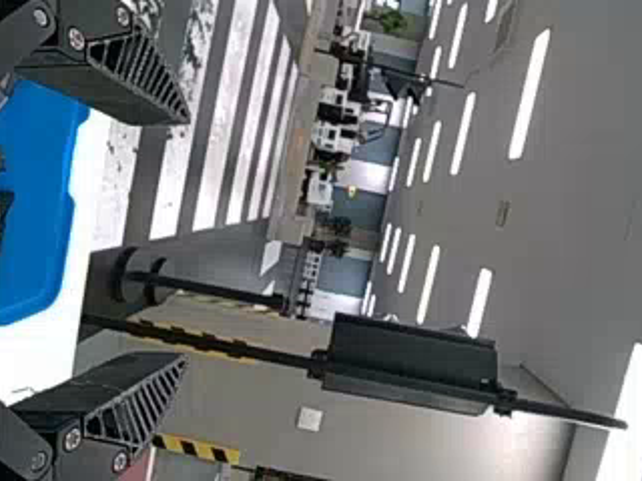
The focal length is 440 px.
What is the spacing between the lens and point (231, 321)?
112.88 inches

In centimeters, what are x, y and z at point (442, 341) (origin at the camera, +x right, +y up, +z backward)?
(51.0, -42.5, -179.6)

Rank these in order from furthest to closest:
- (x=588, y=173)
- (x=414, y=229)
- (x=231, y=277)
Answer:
(x=414, y=229)
(x=231, y=277)
(x=588, y=173)

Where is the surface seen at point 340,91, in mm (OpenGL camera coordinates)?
(409, 3151, -9109)

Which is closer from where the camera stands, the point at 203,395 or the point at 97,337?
the point at 97,337

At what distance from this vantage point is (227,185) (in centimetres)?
407.1

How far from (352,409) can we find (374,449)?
276mm

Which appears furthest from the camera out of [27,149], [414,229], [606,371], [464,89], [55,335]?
[414,229]

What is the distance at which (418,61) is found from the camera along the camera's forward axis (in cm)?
1193.6

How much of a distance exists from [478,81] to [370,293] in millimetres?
6932

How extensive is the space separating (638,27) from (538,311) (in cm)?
202.8

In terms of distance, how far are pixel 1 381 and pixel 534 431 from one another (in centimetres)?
267.1

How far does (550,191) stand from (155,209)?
2.94 meters

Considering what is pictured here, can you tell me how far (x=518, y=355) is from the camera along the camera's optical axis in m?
3.33

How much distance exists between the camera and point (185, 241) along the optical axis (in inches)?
129.21

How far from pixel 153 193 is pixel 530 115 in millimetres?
3544

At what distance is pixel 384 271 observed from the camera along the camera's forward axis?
10.72m

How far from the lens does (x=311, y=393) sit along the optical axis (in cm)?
249.9

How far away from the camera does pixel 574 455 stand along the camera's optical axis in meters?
2.39

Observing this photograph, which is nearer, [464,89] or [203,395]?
[203,395]

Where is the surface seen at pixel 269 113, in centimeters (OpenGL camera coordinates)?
(-59.7, 150.4, -514.6)

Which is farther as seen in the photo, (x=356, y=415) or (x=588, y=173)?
(x=588, y=173)

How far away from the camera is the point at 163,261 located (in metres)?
2.96
